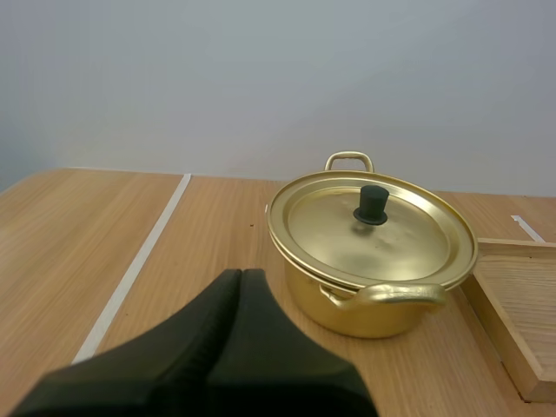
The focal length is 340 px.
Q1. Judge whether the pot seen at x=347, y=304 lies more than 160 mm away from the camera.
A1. yes

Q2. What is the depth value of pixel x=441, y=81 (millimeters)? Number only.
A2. 413

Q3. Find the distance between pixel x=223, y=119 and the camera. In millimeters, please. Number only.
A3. 450

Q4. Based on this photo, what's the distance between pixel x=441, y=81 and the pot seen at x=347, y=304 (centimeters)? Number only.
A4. 32.9

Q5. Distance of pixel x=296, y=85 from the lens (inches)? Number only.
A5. 16.7

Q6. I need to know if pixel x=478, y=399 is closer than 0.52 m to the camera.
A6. yes

